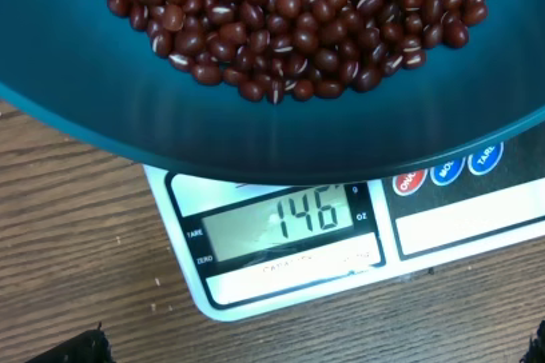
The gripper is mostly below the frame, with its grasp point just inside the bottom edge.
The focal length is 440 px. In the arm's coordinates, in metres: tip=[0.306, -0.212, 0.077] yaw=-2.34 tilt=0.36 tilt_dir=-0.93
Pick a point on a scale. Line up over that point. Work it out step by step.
Scale: at (478, 216)
Spot straight below the gripper: (314, 275)
Gap right in the picture ≈ 0.063 m
Gap up in the picture ≈ 0.023 m
Picture right, in the arm's axes = (cos(yaw), sin(yaw)) = (cos(-2.34), sin(-2.34)) = (-0.696, -0.718)
Picture up, in the arm's axes = (-sin(yaw), cos(yaw)) = (0.718, -0.696)
Move = gap right · picture right + gap up · picture up = 0.063 · (-0.696, -0.718) + 0.023 · (0.718, -0.696) = (-0.027, -0.061) m
Goal = tip + move = (0.306, -0.212) + (-0.027, -0.061) = (0.279, -0.273) m
Distance to move = √((-0.027)² + (-0.061)²) = 0.067 m
Already lined up (within 0.02 m)? 0.067 ≥ 0.02, so no
